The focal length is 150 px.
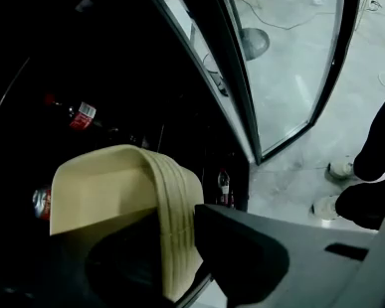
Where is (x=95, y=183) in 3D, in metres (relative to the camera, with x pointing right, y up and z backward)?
(-0.102, -0.034, -0.141)

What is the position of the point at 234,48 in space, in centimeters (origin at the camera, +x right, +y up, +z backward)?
(5.8, 13.8, -16.6)

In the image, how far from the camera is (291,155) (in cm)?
78.9

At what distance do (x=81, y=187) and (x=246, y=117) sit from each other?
0.37m

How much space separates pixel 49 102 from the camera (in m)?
0.18

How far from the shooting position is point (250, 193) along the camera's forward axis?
83.3 centimetres

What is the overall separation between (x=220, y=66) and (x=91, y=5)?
18.5 centimetres

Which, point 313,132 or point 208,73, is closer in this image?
point 208,73

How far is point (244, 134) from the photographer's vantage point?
0.50m

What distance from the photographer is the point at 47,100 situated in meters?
0.18

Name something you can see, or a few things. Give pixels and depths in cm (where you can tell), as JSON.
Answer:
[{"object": "open glass door", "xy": [288, 28]}, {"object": "bottle", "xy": [82, 114], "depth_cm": 22.9}, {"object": "container", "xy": [113, 193], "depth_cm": 13.7}]

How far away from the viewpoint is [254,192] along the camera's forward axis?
0.83 metres

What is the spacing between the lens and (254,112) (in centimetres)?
35.4

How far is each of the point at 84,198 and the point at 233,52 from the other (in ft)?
0.86

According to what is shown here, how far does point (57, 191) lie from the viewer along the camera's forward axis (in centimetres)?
13.1

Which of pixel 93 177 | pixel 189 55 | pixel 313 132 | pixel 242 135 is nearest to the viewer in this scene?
pixel 93 177

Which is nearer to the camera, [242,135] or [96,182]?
[96,182]

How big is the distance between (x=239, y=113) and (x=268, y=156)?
588 millimetres
